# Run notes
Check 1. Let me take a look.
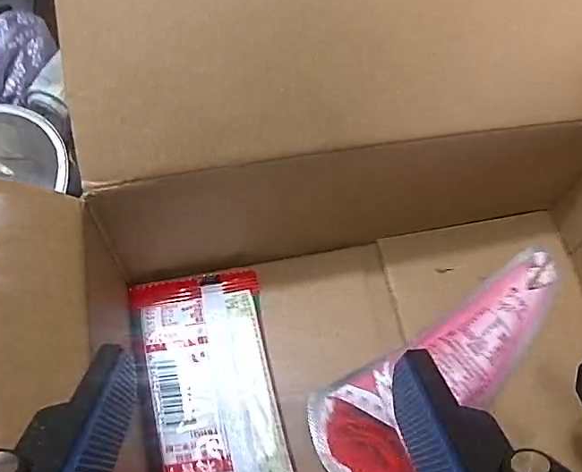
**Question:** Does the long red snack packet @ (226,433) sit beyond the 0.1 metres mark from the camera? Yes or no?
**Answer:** Yes.

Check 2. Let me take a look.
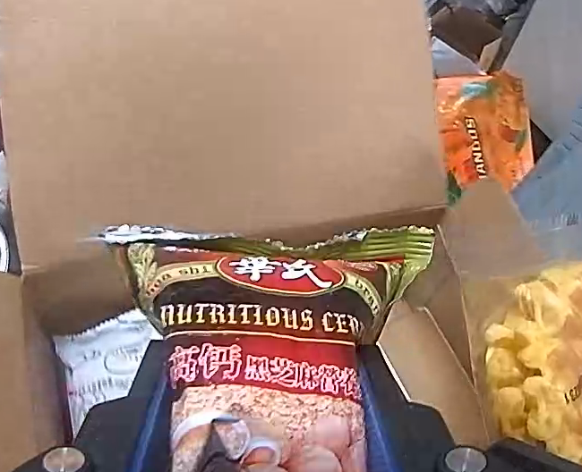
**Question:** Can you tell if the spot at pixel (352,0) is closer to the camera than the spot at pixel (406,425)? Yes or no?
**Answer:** No.

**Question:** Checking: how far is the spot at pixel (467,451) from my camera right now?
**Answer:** 0.082 metres.

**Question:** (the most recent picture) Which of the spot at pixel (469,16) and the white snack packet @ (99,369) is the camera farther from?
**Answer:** The spot at pixel (469,16).

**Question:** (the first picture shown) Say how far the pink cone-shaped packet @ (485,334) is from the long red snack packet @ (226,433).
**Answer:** 0.122 metres.

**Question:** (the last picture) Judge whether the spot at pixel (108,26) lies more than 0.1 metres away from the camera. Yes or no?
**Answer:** Yes.

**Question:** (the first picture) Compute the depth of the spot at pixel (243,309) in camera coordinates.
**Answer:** 0.238 metres.

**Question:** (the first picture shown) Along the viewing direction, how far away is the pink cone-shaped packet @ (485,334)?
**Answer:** 0.237 metres.

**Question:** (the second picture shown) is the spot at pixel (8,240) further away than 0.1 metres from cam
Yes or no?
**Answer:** Yes.

